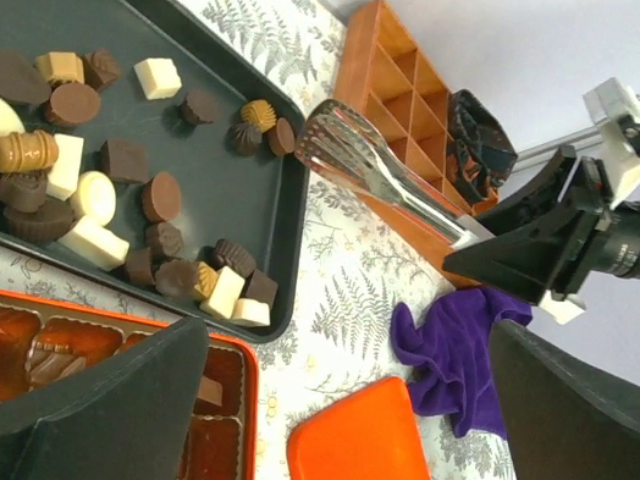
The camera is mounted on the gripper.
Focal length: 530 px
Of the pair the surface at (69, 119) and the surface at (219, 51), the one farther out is the surface at (219, 51).
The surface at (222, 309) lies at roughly 38.8 cm from the camera.
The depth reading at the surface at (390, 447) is 51.1 cm.
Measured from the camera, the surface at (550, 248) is 36.8 cm away.
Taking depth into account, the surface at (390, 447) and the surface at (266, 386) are 16.8 cm apart.
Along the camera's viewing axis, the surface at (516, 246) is 37.3 cm out.
